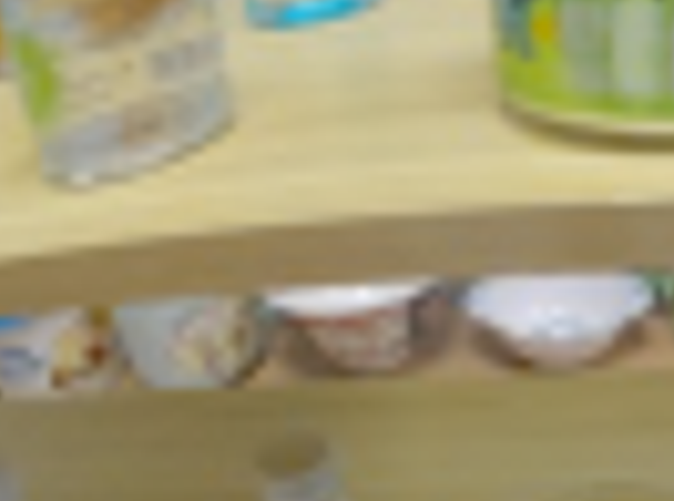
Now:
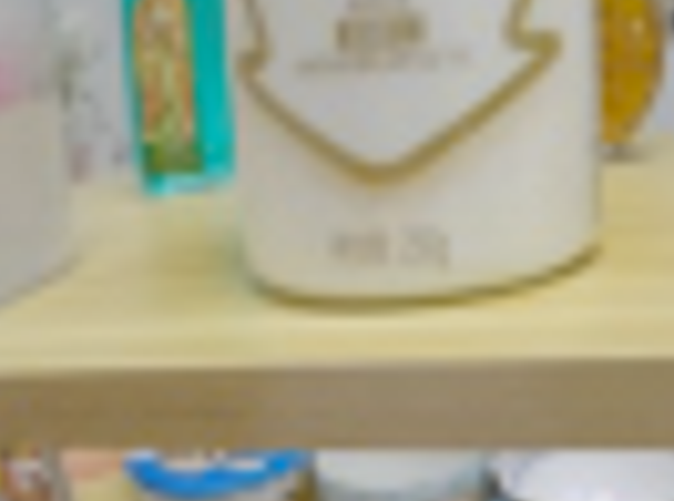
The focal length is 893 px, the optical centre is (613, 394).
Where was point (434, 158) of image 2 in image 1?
out of view
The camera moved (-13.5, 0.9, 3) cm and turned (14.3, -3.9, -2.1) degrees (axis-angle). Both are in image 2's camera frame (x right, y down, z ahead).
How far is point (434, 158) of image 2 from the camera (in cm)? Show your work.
Match in image 1: out of view, so can't triangulate
Estimated depth ≈ 10.2 cm
